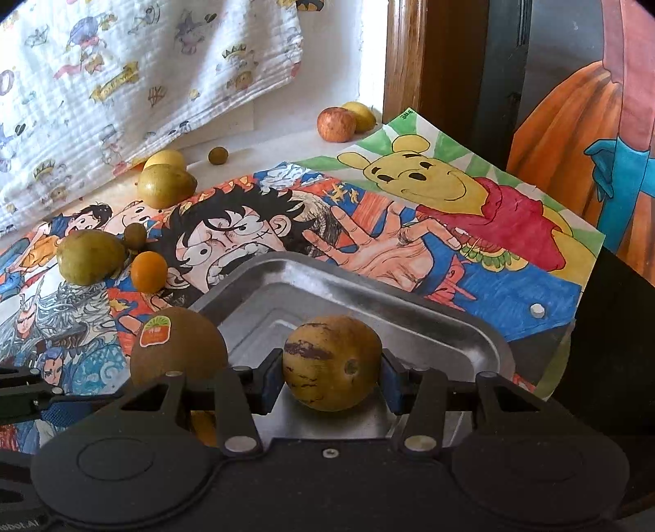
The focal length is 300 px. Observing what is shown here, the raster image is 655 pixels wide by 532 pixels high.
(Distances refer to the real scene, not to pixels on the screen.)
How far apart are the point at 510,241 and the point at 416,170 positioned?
171 mm

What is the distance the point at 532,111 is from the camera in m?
0.432

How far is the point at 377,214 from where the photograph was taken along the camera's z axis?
268 mm

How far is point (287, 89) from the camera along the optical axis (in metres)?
0.429

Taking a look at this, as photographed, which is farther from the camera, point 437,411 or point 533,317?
point 533,317

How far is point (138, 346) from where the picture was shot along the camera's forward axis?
0.432 ft

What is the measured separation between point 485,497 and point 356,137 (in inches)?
20.20

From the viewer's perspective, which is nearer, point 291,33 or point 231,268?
point 231,268

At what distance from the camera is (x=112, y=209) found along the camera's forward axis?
0.325 meters

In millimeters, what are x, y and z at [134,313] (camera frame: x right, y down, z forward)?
(-153, 25, 204)

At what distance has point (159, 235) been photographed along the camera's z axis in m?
0.276

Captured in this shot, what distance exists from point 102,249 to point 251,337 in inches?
6.36

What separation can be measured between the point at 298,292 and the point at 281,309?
1.9 cm

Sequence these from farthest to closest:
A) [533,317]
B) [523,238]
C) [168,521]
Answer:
[523,238], [533,317], [168,521]

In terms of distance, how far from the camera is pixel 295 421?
148mm

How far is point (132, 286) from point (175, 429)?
21.8cm

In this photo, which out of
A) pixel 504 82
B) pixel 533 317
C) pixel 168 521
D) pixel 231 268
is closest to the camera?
pixel 168 521

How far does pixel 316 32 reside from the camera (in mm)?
383

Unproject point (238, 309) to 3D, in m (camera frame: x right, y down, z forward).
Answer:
(-0.064, 0.019, 0.208)

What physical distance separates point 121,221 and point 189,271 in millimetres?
160

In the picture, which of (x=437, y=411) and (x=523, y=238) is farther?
(x=523, y=238)

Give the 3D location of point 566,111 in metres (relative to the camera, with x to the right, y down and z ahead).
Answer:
(0.438, -0.317, 0.371)

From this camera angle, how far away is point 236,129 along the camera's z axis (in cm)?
42.5
